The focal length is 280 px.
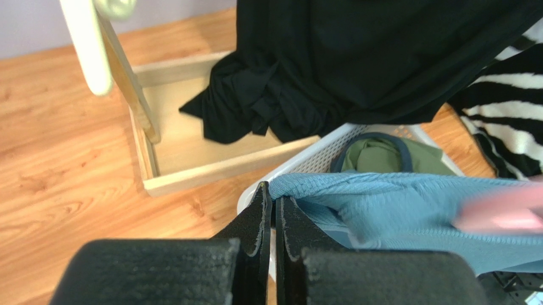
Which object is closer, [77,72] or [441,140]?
[77,72]

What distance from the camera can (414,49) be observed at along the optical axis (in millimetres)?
337

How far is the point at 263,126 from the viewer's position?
0.516 meters

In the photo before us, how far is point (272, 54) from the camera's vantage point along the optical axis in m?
0.494

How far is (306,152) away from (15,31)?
55.9cm

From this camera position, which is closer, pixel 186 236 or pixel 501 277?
pixel 186 236

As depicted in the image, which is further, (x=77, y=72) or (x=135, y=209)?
(x=77, y=72)

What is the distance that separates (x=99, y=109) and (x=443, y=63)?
1.834 feet

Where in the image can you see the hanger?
(504, 213)

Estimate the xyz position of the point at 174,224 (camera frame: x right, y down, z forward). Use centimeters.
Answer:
(-16.8, 11.5, 45.5)

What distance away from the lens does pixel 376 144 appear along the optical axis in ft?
1.526

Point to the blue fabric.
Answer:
[407, 203]

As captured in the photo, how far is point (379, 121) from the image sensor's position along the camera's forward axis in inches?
16.64

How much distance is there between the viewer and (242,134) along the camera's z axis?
525mm

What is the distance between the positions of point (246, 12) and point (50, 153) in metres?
0.414

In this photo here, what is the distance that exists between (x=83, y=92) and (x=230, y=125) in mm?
288

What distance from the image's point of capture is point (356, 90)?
439 mm

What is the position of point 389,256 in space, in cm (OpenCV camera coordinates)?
(1.4, 1.2, 3.3)

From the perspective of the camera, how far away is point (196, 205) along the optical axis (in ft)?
1.548
